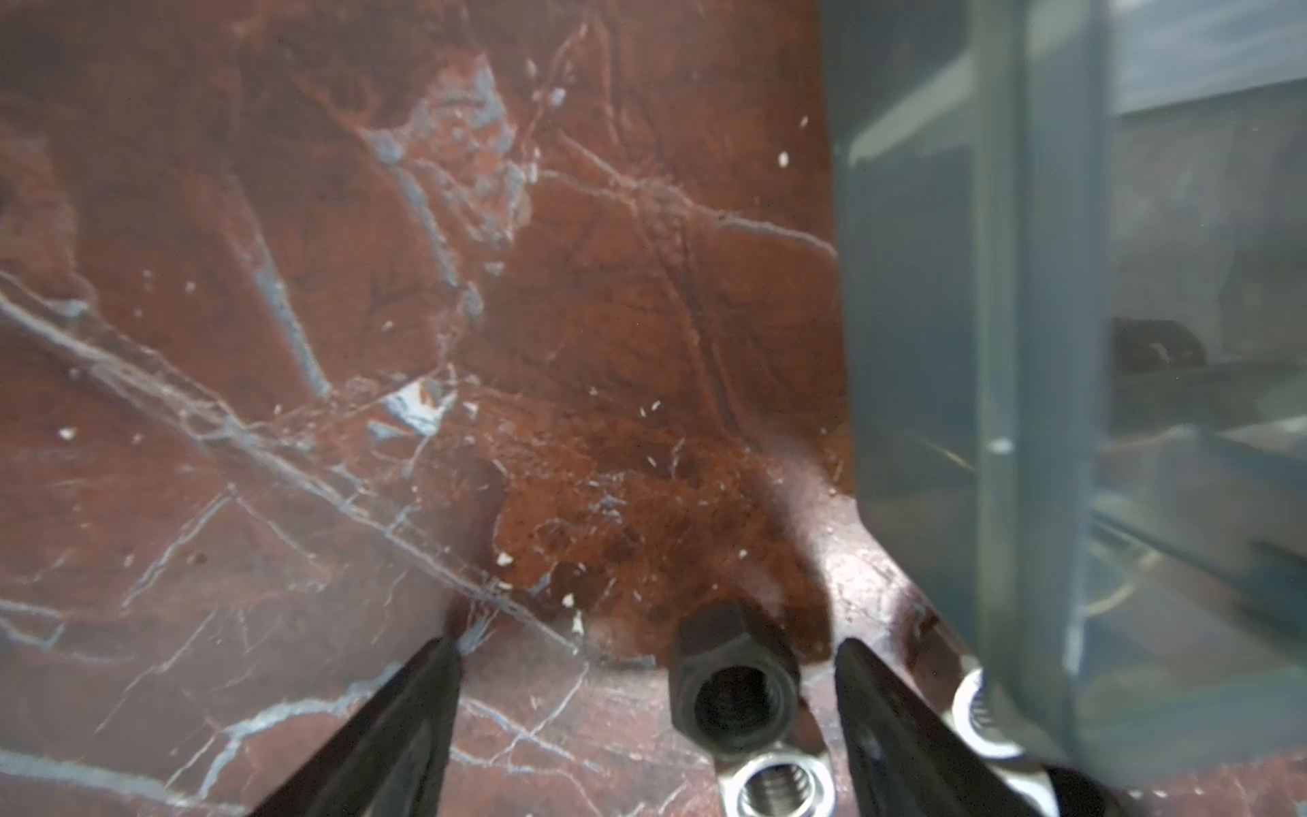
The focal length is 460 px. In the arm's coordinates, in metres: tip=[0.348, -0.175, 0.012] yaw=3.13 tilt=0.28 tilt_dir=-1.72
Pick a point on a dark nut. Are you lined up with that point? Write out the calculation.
Dark nut: pixel (736, 690)
Going straight down, the gripper lands at: (646, 653)
Offset right in the image ≈ 0.017 m
Offset up in the image ≈ 0.000 m
Image right, in the arm's axes = (cos(yaw), sin(yaw)) = (cos(3.13), sin(3.13)) = (-1.000, 0.012)
Image up, in the arm's axes = (-sin(yaw), cos(yaw)) = (-0.012, -1.000)
Move = offset right × image right + offset up × image up = 0.017 × (-1.000, 0.012) + 0.000 × (-0.012, -1.000) = (-0.017, 0.000) m
Target = tip + move = (0.348, -0.175) + (-0.017, 0.000) = (0.331, -0.175) m
Length of the move = √((-0.017)² + 0.000²) = 0.017 m
Lined up (within 0.02 m)? 0.017 < 0.02, so yes
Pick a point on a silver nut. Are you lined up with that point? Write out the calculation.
Silver nut: pixel (775, 785)
Going straight down, the gripper lands at: (646, 653)
Offset right in the image ≈ 0.026 m
Offset up in the image ≈ -0.023 m
Image right, in the arm's axes = (cos(yaw), sin(yaw)) = (cos(3.13), sin(3.13)) = (-1.000, 0.012)
Image up, in the arm's axes = (-sin(yaw), cos(yaw)) = (-0.012, -1.000)
Move = offset right × image right + offset up × image up = 0.026 × (-1.000, 0.012) + (-0.023) × (-0.012, -1.000) = (-0.026, 0.023) m
Target = tip + move = (0.348, -0.175) + (-0.026, 0.023) = (0.322, -0.152) m
Length of the move = √((-0.026)² + 0.023²) = 0.035 m
Lined up (within 0.02 m)? 0.035 ≥ 0.02, so no
